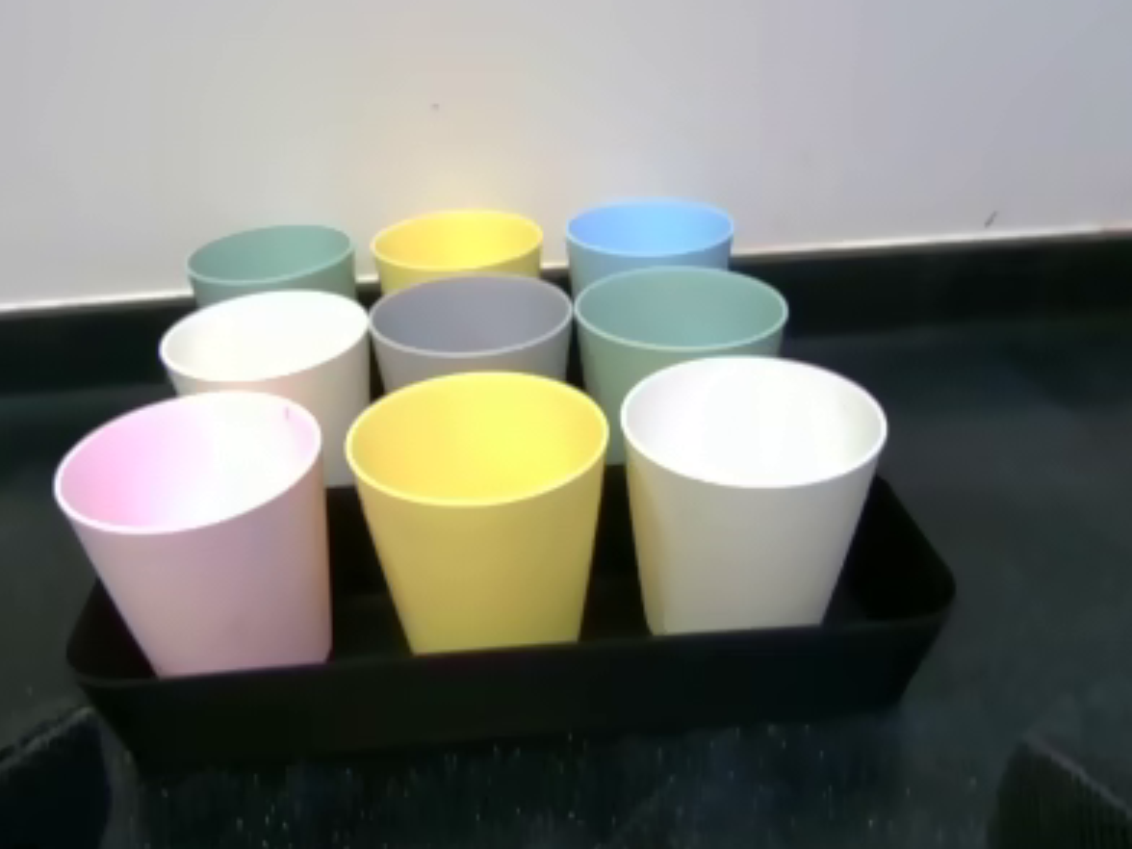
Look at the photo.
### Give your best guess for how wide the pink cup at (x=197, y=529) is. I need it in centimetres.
7 cm

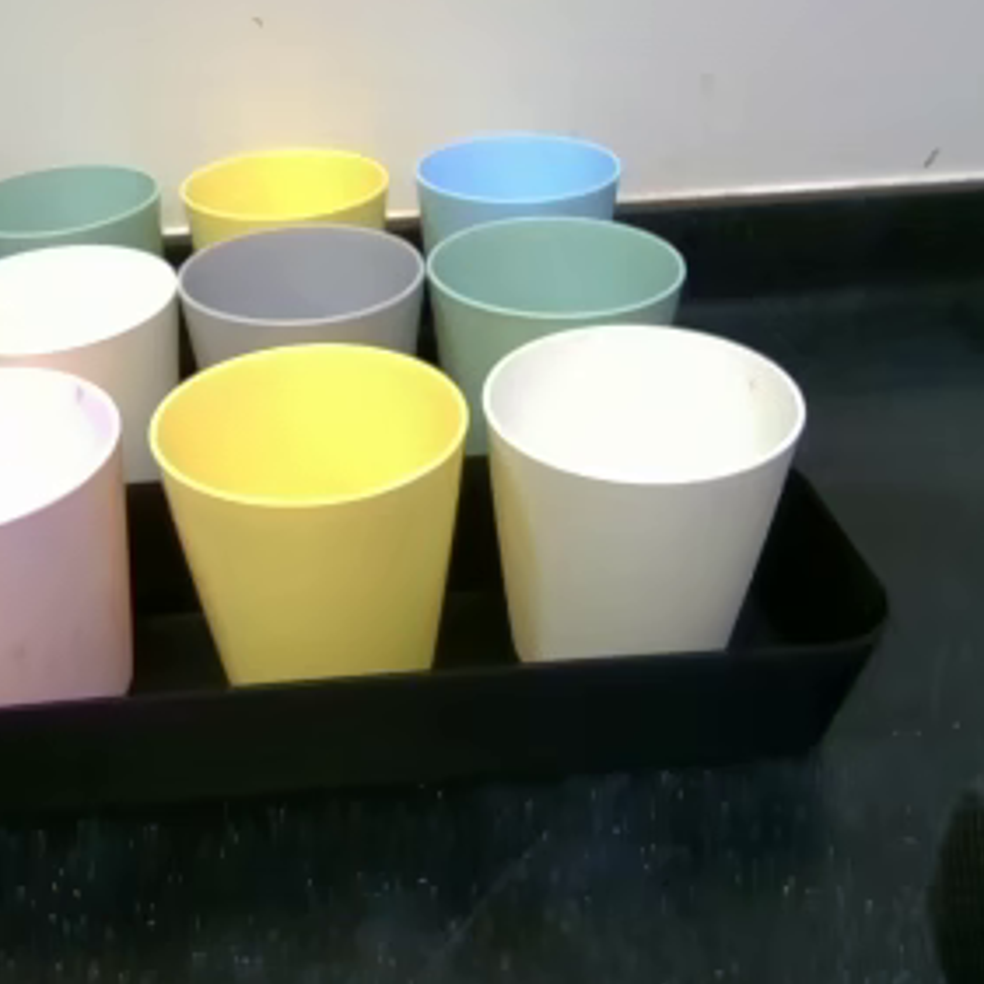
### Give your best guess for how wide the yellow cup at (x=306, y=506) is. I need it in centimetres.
6 cm

